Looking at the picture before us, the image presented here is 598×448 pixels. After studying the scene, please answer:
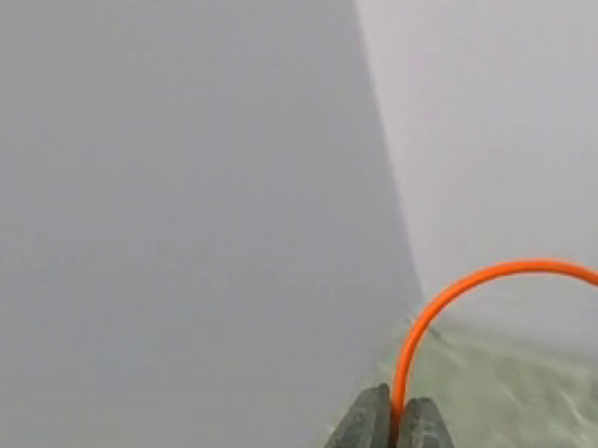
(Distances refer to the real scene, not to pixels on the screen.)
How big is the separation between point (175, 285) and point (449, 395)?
1.098 ft

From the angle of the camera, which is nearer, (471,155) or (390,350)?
(471,155)

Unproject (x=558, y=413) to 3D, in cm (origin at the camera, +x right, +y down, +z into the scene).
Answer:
(25.5, 18.6, 82.7)

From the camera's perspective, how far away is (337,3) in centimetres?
80.9

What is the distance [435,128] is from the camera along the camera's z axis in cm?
85.4

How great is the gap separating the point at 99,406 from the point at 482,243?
1.400 feet

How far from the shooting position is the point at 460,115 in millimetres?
825

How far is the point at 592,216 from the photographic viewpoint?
31.37 inches

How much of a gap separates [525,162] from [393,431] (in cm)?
72.3

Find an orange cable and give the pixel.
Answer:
(554, 265)

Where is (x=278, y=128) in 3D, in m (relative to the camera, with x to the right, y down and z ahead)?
(-0.015, -0.081, 0.776)

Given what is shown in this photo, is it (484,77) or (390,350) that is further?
(390,350)

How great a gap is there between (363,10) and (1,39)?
358 mm

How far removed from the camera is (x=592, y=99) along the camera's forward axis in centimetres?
72.9

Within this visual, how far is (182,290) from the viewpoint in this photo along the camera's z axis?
71.9 cm

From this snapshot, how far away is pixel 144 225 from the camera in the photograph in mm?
679

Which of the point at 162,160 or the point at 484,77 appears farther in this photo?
the point at 484,77

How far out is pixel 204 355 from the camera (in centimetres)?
75.1
